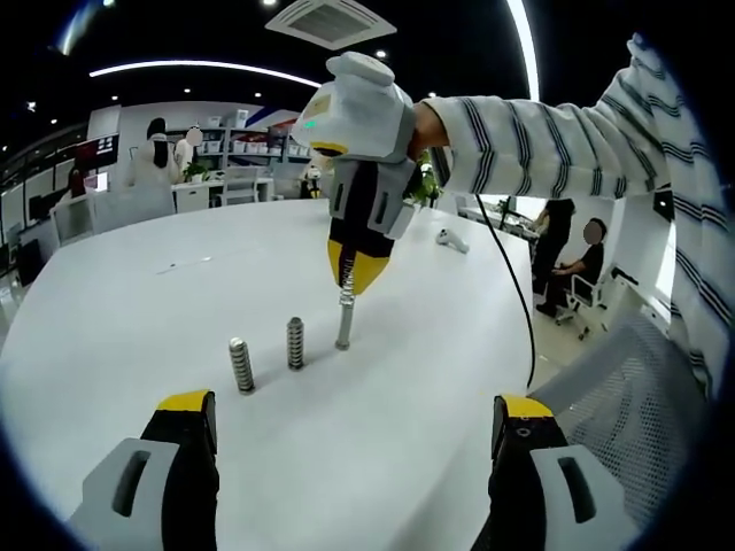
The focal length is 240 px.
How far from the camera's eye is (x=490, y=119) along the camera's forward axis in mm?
155

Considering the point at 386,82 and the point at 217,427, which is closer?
the point at 386,82

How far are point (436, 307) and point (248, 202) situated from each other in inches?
122.76

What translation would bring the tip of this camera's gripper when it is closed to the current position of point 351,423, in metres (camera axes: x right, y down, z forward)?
(-0.012, 0.060, 0.070)

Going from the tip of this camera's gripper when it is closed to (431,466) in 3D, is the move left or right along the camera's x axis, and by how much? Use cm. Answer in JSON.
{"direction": "right", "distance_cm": 5.3}

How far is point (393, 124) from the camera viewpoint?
137mm

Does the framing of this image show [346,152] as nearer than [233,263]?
Yes

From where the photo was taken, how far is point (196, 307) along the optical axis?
0.947ft

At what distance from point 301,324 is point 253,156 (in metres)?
6.11

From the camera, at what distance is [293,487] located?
123 mm

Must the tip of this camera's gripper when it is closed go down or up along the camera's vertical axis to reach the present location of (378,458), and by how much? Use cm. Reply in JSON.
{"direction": "down", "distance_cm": 7.8}

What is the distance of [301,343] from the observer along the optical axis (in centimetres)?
22.1

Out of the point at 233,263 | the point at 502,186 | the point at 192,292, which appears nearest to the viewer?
the point at 502,186

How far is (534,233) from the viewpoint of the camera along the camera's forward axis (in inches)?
94.50

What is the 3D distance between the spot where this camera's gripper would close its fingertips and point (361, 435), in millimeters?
89

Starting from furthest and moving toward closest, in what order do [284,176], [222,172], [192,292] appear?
1. [222,172]
2. [284,176]
3. [192,292]

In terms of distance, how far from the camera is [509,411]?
0.266ft

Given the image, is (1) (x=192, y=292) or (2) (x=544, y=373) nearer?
(1) (x=192, y=292)

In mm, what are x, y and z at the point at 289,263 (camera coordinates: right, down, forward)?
(-143, -45, 469)

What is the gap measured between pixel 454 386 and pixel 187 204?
3.03 meters

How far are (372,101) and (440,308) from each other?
0.34 m

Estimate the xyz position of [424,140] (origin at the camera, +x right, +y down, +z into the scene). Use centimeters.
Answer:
(5.2, -12.1, 17.2)

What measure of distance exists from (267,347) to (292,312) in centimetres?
7.8

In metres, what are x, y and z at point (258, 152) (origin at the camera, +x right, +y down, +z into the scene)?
(-2.465, -3.213, 4.816)

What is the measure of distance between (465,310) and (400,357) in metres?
0.19

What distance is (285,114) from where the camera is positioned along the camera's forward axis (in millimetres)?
4875

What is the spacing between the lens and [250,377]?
0.626 ft
